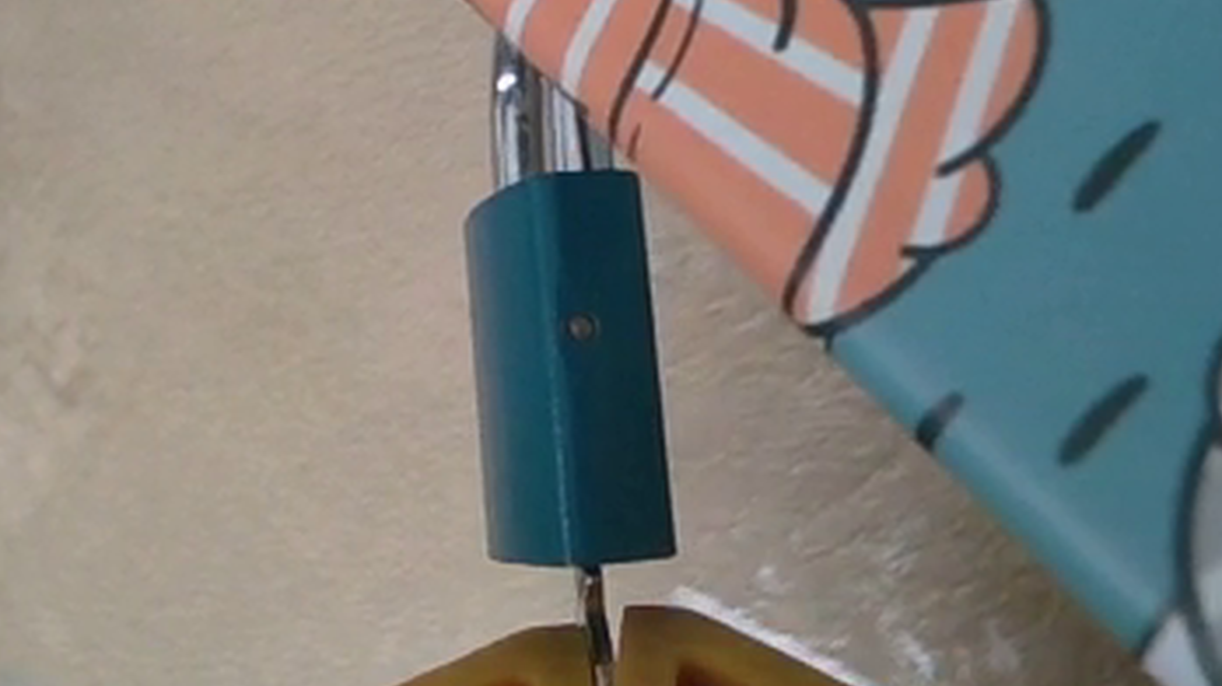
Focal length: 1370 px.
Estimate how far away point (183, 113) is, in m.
0.183
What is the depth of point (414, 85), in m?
0.160
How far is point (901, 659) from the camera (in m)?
0.118
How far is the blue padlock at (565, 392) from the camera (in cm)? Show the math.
Actual size ≈ 1.2 cm
Endpoints: (478, 399), (660, 385)
Size in pixels = √((660 - 478)² + (399 - 385)²) = 183 px
Distance from the camera = focal length × actual size / size in pixels = 1370 × 1.2 / 183 = 9.0 cm
